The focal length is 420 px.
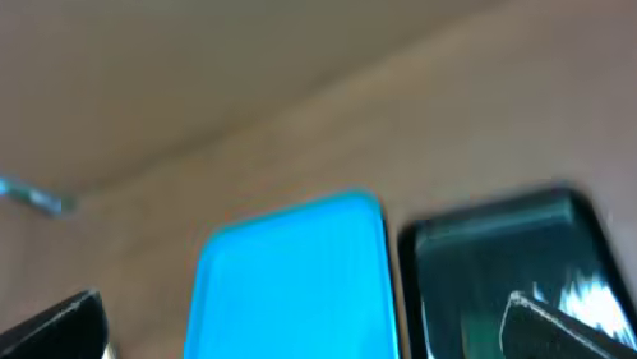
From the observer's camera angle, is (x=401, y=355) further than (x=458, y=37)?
No

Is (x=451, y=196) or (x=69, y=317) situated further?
(x=451, y=196)

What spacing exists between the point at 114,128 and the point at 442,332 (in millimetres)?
663

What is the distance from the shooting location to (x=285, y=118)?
29.62 inches

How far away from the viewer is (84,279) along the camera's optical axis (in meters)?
0.824

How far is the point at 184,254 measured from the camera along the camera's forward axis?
0.703 metres

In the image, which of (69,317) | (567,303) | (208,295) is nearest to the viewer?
(69,317)

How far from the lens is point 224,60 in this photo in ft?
2.146

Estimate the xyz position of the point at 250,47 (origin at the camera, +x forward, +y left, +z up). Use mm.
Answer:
(640, 107, 207)

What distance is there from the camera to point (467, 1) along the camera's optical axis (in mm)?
604

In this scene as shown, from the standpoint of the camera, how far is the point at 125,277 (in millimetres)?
755

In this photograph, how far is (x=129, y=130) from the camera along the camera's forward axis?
2.540 ft

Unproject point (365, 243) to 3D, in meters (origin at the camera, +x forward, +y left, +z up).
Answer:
(0.530, -0.059, -0.080)

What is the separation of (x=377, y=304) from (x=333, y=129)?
29.6cm

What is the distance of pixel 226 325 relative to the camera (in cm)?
57.7

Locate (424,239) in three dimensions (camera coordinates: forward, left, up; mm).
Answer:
(487, -122, -69)

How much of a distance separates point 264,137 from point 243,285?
278mm

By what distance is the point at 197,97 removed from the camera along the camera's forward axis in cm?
71.5

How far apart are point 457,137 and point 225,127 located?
1.421 ft

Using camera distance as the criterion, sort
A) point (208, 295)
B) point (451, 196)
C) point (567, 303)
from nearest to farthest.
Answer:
point (567, 303)
point (451, 196)
point (208, 295)

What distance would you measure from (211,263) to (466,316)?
39.2 cm

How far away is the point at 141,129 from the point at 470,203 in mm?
601
